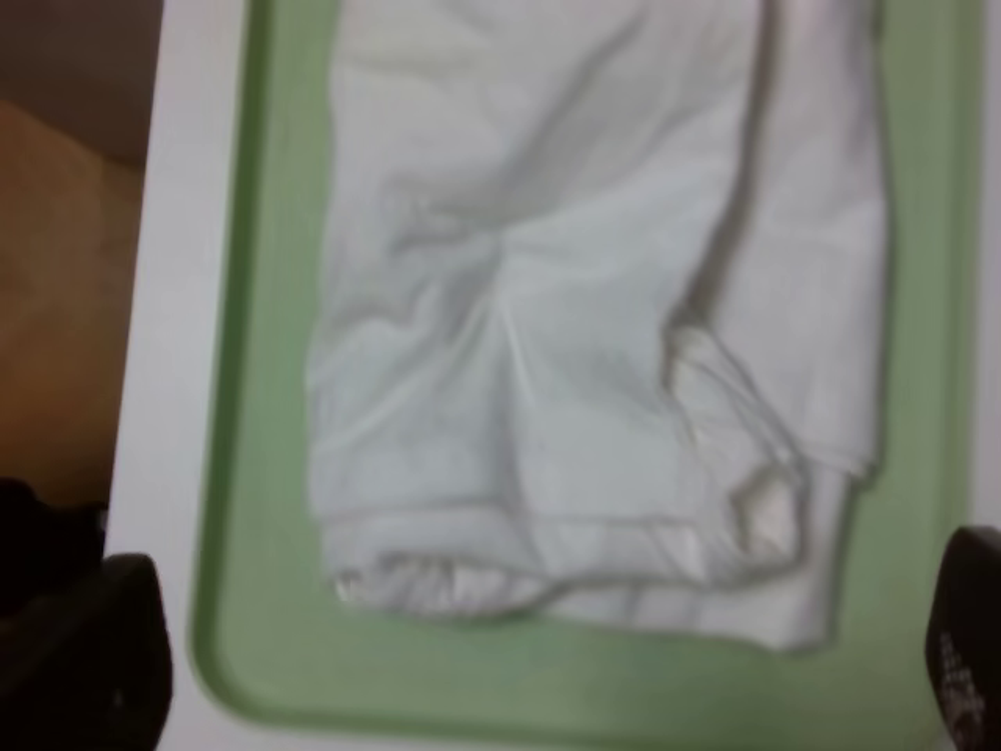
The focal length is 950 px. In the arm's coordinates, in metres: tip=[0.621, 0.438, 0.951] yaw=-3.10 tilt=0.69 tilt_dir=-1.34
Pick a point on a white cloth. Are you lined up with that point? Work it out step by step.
White cloth: at (534, 438)
Going straight down, the gripper lands at: (608, 629)
Error right in the image ~ -0.019 m
Error up in the image ~ 0.056 m
Image right, in the arm's axes = (cos(yaw), sin(yaw)) = (cos(-3.10), sin(-3.10)) = (-0.999, -0.042)
Image up, in the arm's axes = (-sin(yaw), cos(yaw)) = (0.042, -0.999)
Move = error right * image right + error up * image up = -0.019 * (-0.999, -0.042) + 0.056 * (0.042, -0.999) = (0.021, -0.055) m
Goal = tip + move = (0.621, 0.438) + (0.021, -0.055) = (0.642, 0.383) m
Distance to move = sqrt(0.021**2 + (-0.055)**2) = 0.059 m
Lined up (within 0.02 m)? 0.059 >= 0.02, so no
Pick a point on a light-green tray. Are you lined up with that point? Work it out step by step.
Light-green tray: at (297, 661)
Going straight down, the gripper lands at: (608, 629)
Error right in the image ~ -0.100 m
Error up in the image ~ -0.009 m
Image right, in the arm's axes = (cos(yaw), sin(yaw)) = (cos(-3.10), sin(-3.10)) = (-0.999, -0.042)
Image up, in the arm's axes = (-sin(yaw), cos(yaw)) = (0.042, -0.999)
Move = error right * image right + error up * image up = -0.100 * (-0.999, -0.042) + (-0.009) * (0.042, -0.999) = (0.100, 0.013) m
Goal = tip + move = (0.621, 0.438) + (0.100, 0.013) = (0.721, 0.451) m
Distance to move = sqrt(0.100**2 + 0.013**2) = 0.101 m
Lined up (within 0.02 m)? 0.101 >= 0.02, so no
